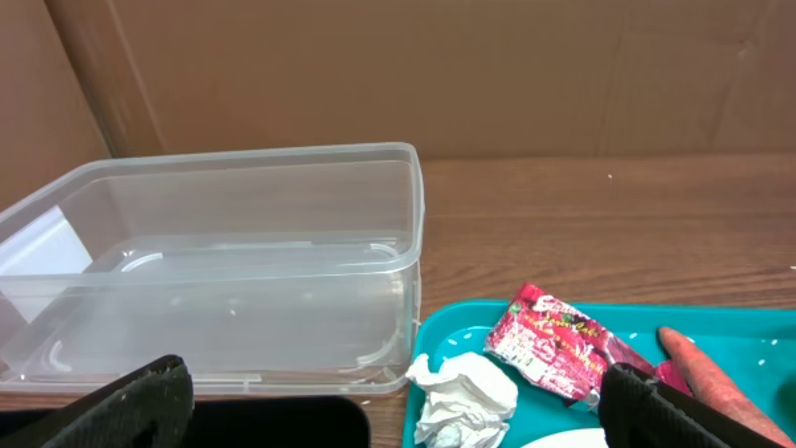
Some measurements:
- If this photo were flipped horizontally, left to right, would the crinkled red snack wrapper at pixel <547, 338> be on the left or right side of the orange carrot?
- right
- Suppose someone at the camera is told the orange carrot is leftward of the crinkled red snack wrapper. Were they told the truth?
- no
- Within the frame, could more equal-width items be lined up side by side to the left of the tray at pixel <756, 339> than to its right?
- yes
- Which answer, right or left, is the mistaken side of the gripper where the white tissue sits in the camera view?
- left
